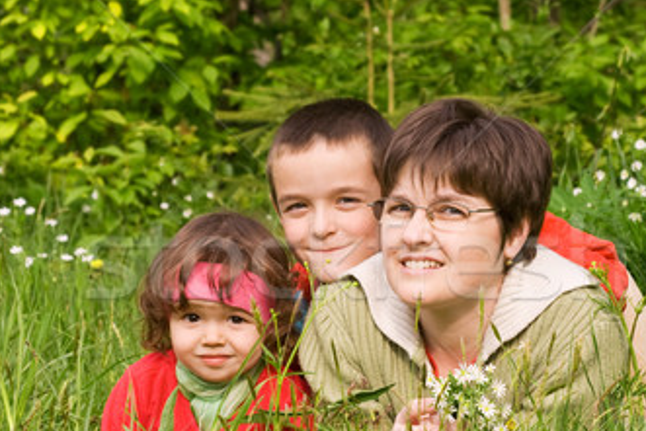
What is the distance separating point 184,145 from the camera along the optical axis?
21.3 feet

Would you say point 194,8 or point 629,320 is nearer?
point 629,320

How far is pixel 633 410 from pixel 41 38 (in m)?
4.71

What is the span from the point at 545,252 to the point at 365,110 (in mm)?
778

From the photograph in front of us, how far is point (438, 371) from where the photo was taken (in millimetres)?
2941

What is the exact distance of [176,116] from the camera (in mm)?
6657

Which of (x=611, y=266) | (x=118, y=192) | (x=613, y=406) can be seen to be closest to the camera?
(x=613, y=406)

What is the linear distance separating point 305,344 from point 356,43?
297 cm

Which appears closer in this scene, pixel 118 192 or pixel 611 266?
pixel 611 266

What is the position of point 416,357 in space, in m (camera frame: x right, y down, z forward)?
(0.22, 0.34, 2.87)

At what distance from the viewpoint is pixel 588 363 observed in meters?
2.71

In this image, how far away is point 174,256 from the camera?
290cm

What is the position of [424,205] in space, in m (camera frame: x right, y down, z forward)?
(0.23, -0.02, 2.81)

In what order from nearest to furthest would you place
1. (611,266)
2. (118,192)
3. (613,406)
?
(613,406)
(611,266)
(118,192)

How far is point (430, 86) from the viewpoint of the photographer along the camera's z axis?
18.4 ft

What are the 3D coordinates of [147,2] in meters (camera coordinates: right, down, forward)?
(-0.88, -1.07, 6.19)

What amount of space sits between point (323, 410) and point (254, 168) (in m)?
4.11

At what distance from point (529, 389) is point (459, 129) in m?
0.66

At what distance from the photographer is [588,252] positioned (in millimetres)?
3142

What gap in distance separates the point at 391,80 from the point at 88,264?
1.38m

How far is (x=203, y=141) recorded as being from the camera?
672 cm

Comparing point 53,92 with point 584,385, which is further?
point 53,92

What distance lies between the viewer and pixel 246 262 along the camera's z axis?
2.89 m
